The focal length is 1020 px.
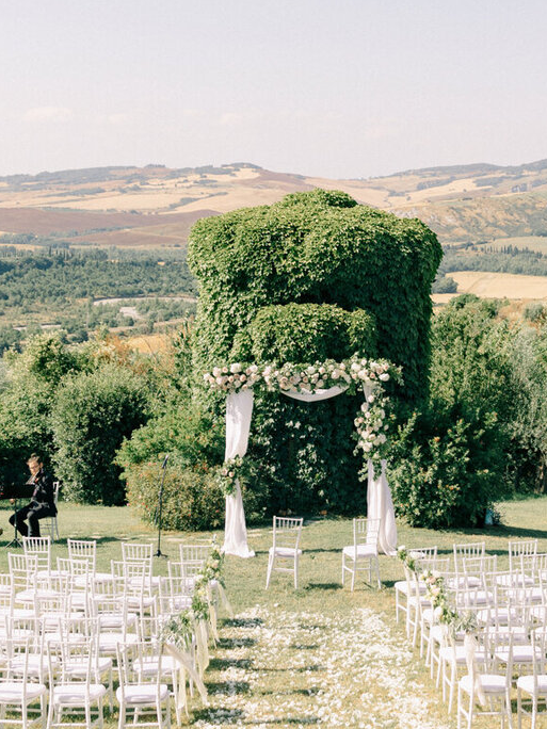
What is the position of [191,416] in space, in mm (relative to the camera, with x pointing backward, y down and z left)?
(-23476, 1149, 1844)

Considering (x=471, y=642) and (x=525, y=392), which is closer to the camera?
(x=471, y=642)

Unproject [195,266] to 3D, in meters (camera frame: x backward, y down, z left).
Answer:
(-21.83, -2.10, 1.65)

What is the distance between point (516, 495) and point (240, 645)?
833 inches

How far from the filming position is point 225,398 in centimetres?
2065

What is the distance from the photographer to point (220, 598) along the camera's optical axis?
15640mm

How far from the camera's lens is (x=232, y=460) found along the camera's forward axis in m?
19.7

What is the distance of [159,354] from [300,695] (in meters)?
34.3

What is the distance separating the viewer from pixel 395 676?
1252 cm

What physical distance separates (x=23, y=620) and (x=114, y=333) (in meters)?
55.7

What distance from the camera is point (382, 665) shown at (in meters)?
13.0

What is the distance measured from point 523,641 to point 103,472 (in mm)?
18487

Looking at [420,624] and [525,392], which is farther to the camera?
[525,392]

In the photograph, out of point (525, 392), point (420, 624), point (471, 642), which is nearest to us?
point (471, 642)

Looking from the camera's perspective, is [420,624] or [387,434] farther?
[387,434]

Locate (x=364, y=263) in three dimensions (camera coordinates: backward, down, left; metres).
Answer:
(-21.05, -2.10, -1.90)

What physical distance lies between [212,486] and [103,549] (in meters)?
3.50

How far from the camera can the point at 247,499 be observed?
75.2 ft

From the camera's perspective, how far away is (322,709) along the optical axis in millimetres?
11431

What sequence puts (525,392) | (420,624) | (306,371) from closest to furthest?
(420,624), (306,371), (525,392)

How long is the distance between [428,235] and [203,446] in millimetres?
6869

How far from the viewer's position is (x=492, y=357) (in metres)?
34.2

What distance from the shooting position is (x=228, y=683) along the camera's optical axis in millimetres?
12448
